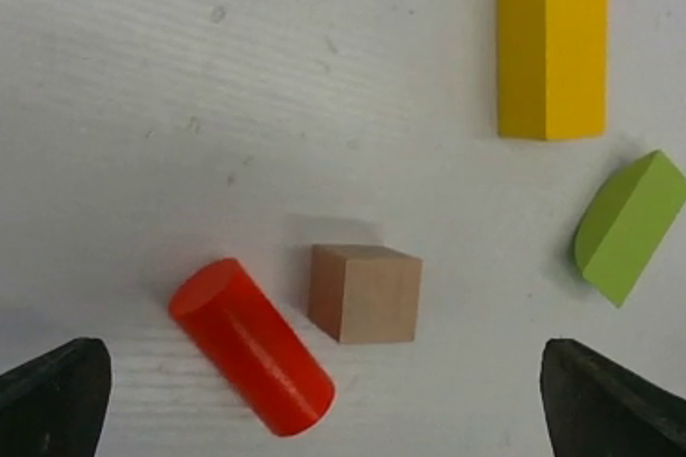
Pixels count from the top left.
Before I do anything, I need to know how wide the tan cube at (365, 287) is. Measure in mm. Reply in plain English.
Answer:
A gripper closing on the tan cube at (365, 287) needs an opening of about 33 millimetres.
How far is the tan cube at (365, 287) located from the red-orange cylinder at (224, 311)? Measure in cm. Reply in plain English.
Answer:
Straight-line distance, the tan cube at (365, 287) to the red-orange cylinder at (224, 311): 4.0 centimetres.
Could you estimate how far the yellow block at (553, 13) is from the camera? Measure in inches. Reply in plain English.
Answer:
The yellow block at (553, 13) lies at roughly 8.4 inches from the camera.
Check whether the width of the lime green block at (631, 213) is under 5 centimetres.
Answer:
Yes
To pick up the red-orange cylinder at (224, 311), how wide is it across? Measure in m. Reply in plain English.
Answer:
The red-orange cylinder at (224, 311) is roughly 0.022 metres across.
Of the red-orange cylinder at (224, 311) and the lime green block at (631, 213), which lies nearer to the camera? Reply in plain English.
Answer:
Between the red-orange cylinder at (224, 311) and the lime green block at (631, 213), the one closer to the camera is the red-orange cylinder.
